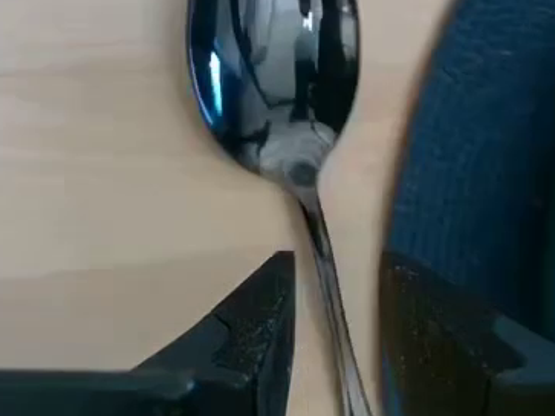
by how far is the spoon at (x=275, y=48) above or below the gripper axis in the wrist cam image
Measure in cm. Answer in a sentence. Seen from the wrist camera, the spoon at (x=275, y=48) sits off the gripper axis vertically, at 4.5 cm up.
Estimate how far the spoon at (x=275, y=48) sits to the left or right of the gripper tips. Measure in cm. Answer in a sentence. Relative to the jaws, the side-to-side position of the spoon at (x=275, y=48) is 1.4 cm to the left.
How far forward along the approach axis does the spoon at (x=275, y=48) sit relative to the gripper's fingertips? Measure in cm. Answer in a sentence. The forward distance from the fingertips along the gripper's pointing direction to the spoon at (x=275, y=48) is 3.3 cm.
